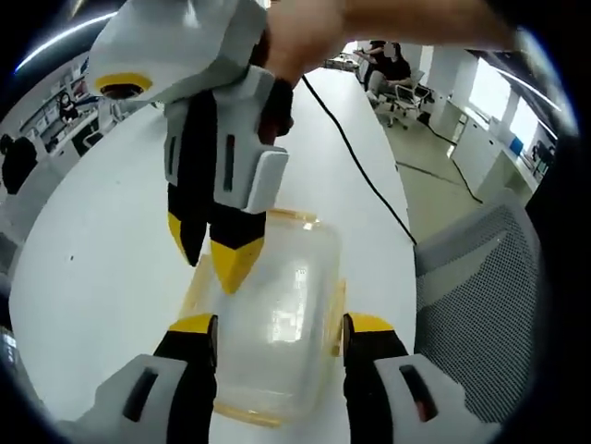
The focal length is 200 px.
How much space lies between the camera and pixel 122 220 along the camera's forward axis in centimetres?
26.4

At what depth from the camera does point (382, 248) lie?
248 millimetres

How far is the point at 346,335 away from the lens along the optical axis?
0.088 metres

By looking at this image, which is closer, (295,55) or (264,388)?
(295,55)

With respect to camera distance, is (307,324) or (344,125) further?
(344,125)

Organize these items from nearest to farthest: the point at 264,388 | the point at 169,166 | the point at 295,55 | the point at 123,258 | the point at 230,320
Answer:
the point at 295,55, the point at 169,166, the point at 264,388, the point at 230,320, the point at 123,258

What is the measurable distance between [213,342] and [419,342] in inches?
10.15

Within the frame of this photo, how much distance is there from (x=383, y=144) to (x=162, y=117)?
29.93 inches

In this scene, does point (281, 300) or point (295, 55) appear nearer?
point (295, 55)

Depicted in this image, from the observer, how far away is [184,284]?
0.210m

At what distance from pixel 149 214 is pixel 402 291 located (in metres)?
0.403

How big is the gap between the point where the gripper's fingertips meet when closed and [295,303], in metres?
0.088

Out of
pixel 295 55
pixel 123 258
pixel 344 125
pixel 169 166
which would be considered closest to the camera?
pixel 295 55

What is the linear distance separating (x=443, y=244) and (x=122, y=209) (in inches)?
21.54

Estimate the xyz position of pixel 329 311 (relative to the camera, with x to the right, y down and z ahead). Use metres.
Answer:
(0.044, 0.097, 0.200)

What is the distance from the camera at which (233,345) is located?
173 mm

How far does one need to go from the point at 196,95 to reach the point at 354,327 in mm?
158

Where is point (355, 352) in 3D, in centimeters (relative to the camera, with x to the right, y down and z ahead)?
(2.9, 5.5, 6.8)

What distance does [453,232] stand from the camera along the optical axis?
0.629 ft

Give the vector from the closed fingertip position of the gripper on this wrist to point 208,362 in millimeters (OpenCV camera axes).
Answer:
(-29, 3, -67)

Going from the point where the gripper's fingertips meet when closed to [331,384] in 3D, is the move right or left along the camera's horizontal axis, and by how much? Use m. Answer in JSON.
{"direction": "right", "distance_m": 0.045}

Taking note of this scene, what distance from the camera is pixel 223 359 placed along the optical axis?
16.2cm

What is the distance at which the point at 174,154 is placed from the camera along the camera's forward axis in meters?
0.111

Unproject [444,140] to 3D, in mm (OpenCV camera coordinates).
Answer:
(2801, -1510, 2456)

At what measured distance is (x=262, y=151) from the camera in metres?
0.080

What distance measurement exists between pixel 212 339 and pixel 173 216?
94 mm

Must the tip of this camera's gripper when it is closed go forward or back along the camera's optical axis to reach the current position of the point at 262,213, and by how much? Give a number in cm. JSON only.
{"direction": "back", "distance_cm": 2.1}
